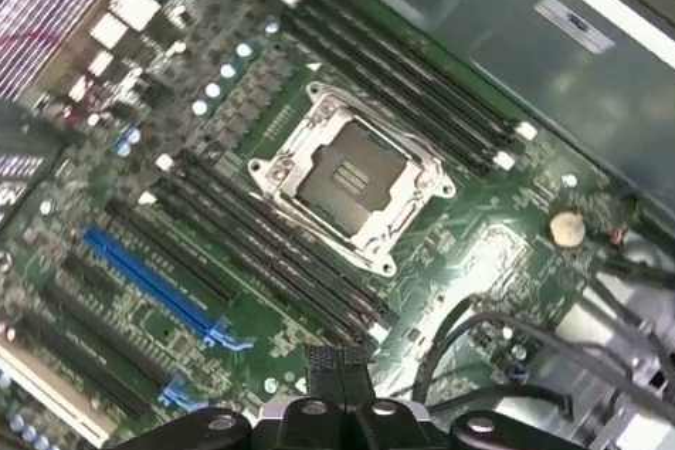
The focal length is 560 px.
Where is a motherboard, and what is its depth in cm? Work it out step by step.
Location: (284, 175)
Edge pixels: (42, 78), (406, 384)
Size in pixels = √((406 - 42)² + (384 - 78)²) = 476 px
True size ≈ 26.2 cm
Distance = focal length × true size / size in pixels = 560 × 26.2 / 476 = 30.8 cm
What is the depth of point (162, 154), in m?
0.32
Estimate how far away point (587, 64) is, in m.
0.23
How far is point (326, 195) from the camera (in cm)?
31.7
